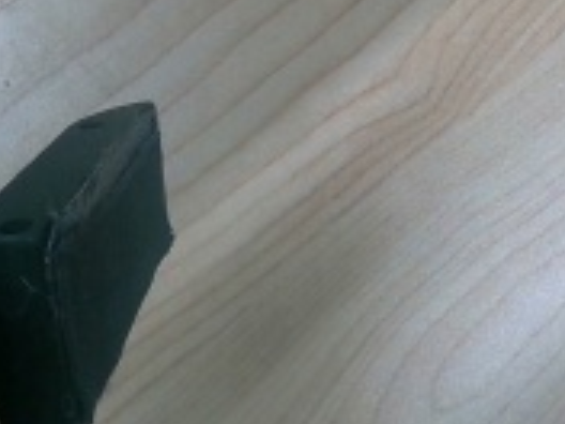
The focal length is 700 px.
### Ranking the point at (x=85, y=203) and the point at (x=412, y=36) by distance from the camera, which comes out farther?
point at (x=412, y=36)

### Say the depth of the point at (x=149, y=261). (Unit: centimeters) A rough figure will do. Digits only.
11

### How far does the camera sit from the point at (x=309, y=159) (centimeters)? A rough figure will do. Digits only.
16

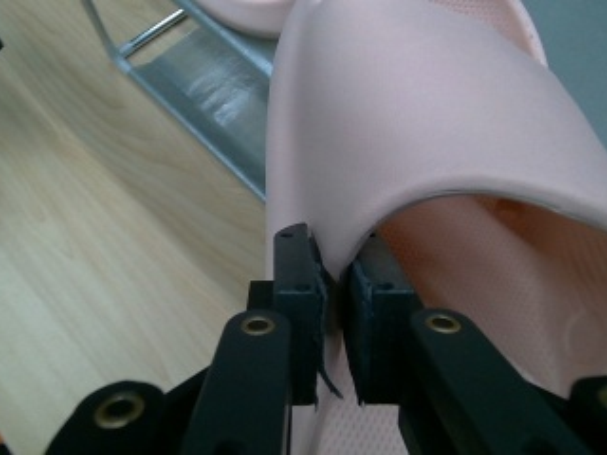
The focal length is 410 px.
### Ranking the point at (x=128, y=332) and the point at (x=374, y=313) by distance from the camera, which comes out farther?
point at (x=128, y=332)

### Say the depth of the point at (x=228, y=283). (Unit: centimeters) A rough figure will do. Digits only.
37

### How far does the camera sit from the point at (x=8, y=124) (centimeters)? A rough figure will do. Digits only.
41

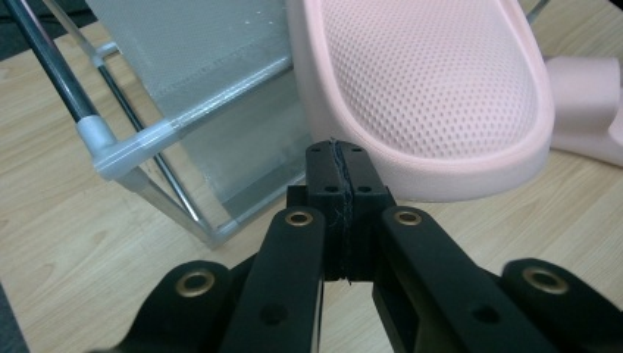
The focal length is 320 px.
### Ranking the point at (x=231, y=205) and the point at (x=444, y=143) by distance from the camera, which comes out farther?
point at (x=231, y=205)

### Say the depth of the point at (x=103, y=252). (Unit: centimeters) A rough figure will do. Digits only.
29

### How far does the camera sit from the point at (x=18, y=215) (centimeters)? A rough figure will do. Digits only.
30

